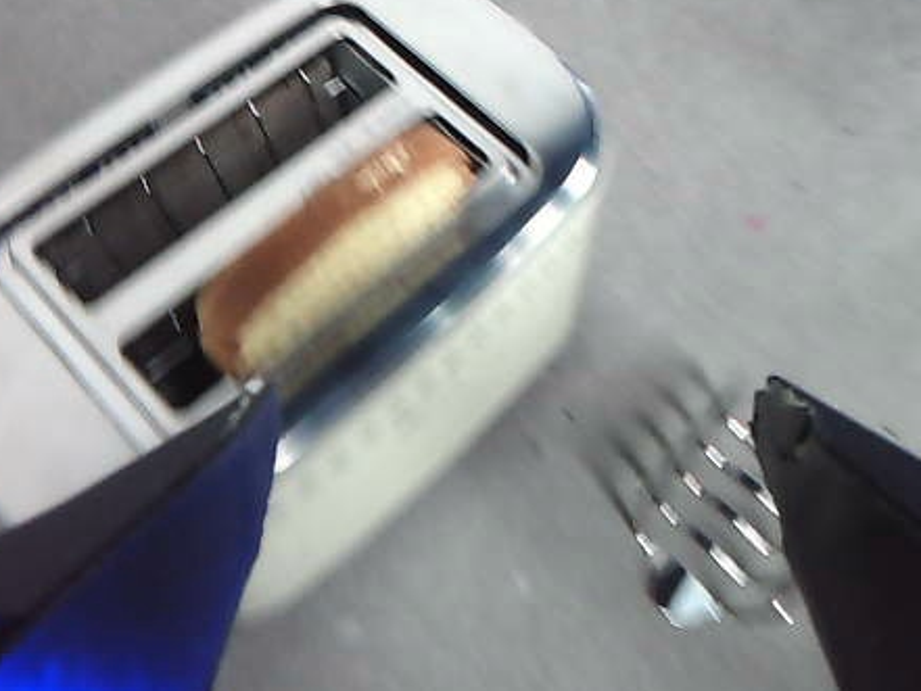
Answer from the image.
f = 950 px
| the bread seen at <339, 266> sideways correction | left 58 mm |
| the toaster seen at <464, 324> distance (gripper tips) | 206 mm |
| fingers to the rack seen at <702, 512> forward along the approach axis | 276 mm |
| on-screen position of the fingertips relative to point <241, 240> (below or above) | below |
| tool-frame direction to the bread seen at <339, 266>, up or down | down |
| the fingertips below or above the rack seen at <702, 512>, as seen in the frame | above |
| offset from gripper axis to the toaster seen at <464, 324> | left 19 mm, down 81 mm |
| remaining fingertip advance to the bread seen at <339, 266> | 165 mm |
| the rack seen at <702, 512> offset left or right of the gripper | right 91 mm |
